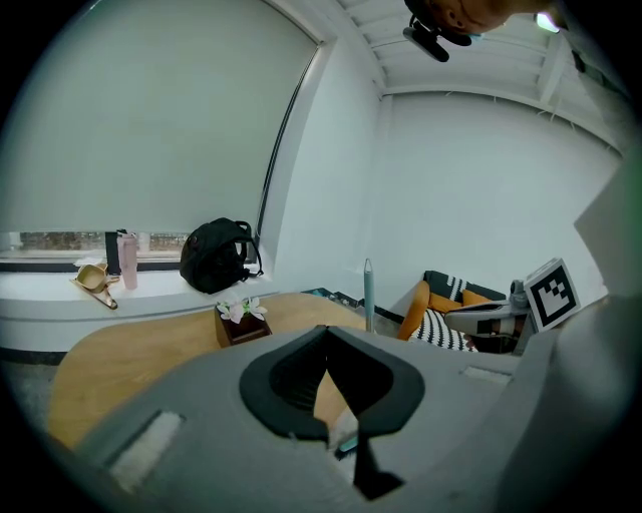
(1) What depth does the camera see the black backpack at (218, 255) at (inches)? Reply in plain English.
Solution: The black backpack at (218, 255) has a depth from the camera of 24.6 inches.
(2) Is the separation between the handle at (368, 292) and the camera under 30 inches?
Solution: yes
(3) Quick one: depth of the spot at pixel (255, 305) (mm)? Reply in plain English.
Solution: The z-distance from the camera to the spot at pixel (255, 305) is 358 millimeters.
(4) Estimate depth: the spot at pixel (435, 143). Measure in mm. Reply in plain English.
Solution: The spot at pixel (435, 143) sits 1132 millimeters from the camera.
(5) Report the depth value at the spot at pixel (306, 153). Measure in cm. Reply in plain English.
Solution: The distance between the lens and the spot at pixel (306, 153) is 86.9 centimeters.
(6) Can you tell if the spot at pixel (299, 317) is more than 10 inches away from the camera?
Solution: yes
